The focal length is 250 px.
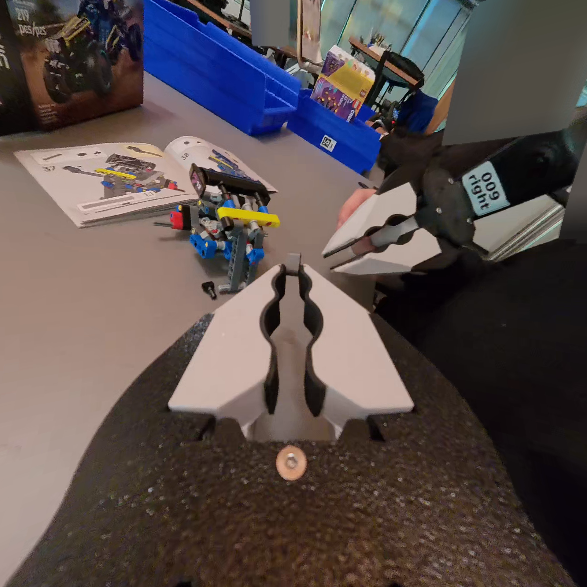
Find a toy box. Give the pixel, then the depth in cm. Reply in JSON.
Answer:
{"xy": [73, 60], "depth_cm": 24.2}

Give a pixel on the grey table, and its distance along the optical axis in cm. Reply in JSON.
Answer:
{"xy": [79, 317], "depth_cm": 15.2}

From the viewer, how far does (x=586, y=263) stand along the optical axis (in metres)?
0.19

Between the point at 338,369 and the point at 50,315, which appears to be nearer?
the point at 338,369

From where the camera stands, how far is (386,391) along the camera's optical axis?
6.8 centimetres

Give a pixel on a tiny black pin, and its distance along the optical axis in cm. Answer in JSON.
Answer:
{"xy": [209, 289], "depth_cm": 20.1}

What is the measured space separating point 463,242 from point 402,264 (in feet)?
0.25

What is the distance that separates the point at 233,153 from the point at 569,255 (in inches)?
17.17

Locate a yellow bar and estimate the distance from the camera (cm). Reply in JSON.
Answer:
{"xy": [249, 217], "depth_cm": 19.0}

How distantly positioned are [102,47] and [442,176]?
0.38 meters

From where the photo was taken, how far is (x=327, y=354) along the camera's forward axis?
3.13 inches

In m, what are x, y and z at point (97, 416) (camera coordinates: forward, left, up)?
(0.126, 0.100, -0.063)

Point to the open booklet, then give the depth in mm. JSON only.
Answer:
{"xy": [105, 181], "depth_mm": 226}

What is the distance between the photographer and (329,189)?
487mm

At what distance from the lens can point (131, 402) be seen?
0.214 ft

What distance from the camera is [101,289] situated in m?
0.17

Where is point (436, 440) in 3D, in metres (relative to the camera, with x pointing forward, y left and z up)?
(0.058, -0.034, -0.034)

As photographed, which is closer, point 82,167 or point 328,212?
point 82,167

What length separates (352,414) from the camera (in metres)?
0.07

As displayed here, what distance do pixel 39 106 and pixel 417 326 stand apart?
1.439 ft

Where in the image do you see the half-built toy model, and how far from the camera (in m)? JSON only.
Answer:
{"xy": [228, 222], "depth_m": 0.174}

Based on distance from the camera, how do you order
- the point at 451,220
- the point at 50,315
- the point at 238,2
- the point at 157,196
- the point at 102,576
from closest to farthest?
the point at 102,576 → the point at 50,315 → the point at 451,220 → the point at 157,196 → the point at 238,2

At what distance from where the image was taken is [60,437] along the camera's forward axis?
0.381 ft
